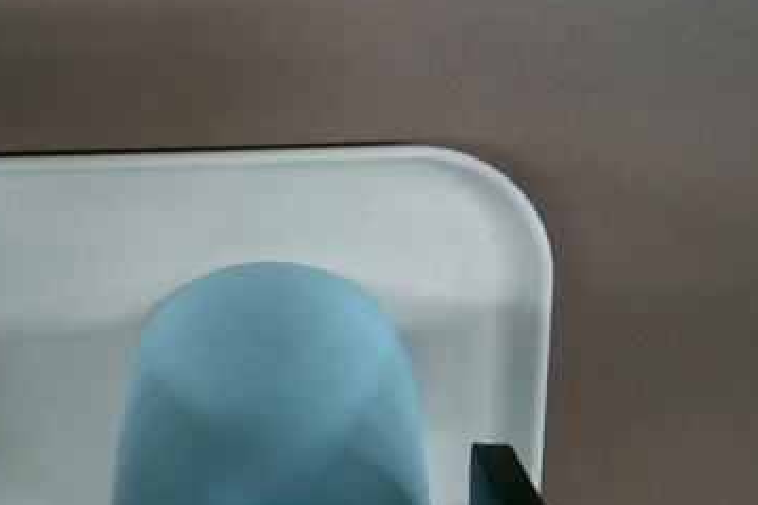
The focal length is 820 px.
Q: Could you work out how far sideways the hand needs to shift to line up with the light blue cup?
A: 0.008 m to the right
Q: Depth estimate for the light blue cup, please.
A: Approx. 0.129 m
